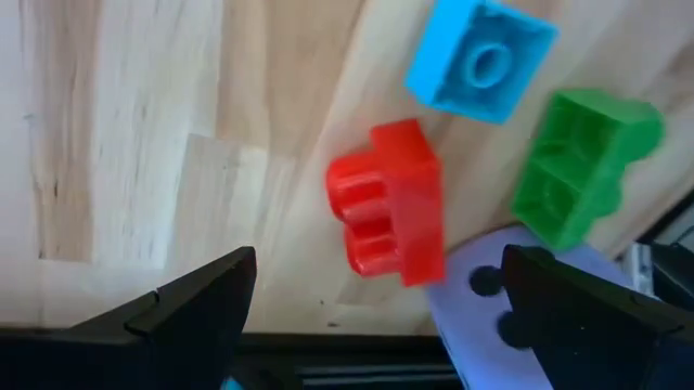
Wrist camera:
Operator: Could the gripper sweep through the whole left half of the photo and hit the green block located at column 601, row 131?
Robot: no
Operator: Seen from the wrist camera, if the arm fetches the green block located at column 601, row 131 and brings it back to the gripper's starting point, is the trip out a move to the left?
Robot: no
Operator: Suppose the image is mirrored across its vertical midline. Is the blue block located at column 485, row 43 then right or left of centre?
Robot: left
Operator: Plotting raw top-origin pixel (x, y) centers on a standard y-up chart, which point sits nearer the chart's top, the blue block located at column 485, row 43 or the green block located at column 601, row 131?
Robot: the green block
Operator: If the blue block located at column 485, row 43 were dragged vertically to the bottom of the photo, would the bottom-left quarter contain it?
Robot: no
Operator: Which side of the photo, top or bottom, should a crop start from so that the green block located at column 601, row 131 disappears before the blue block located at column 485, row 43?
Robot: bottom
